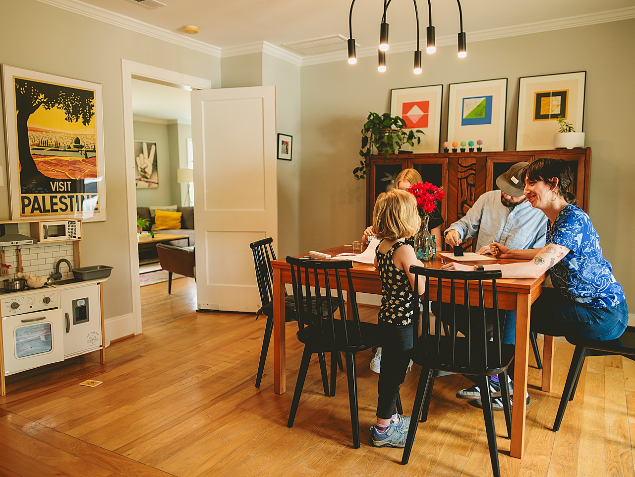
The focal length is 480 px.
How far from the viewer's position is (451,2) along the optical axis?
141 inches

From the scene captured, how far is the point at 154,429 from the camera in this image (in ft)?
8.03

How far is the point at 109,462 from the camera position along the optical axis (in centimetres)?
214

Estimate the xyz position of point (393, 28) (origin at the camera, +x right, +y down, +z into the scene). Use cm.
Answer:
(66, -184, 419)

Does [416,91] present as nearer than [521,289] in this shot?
No

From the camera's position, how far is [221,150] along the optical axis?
15.2ft

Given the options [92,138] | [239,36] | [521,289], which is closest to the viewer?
[521,289]

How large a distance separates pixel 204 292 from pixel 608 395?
352 cm

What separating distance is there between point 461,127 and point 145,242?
5092 millimetres

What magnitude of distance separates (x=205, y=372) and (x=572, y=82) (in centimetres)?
371

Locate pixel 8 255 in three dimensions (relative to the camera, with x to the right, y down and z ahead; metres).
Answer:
(-2.05, 0.11, 3.16)

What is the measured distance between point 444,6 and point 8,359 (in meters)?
3.87

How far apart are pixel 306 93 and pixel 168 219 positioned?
4657 mm

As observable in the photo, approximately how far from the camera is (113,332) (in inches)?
154

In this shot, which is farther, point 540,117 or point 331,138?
point 331,138

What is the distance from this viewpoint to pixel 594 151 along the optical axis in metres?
3.97

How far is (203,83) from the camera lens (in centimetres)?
469

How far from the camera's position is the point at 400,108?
15.4 ft

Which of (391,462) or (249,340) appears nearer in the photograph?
(391,462)

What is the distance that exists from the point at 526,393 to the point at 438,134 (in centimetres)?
293

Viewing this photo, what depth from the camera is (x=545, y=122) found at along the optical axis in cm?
410

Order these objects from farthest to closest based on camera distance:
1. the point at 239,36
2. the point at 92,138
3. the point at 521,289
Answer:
the point at 239,36 > the point at 92,138 > the point at 521,289

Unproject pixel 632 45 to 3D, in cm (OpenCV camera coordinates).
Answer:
(250, -153, 381)
